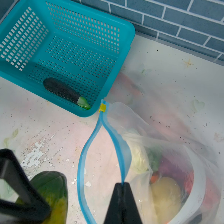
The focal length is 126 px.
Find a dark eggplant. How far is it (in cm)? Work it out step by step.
Location: (62, 90)
Edge pixels: (43, 80), (87, 102)
Span in pixels = √((87 - 43)² + (102 - 80)²) = 49 px
Physical span ≈ 15.0 cm
Distance from the camera = focal length · physical span / span in pixels = 126 · 15.0 / 49 = 38.6 cm
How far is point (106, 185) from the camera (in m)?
0.344
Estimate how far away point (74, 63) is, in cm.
43.4
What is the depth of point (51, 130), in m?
0.386
